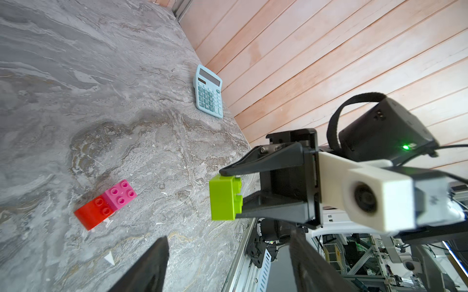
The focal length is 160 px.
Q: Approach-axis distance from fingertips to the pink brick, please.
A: 12.8 centimetres.
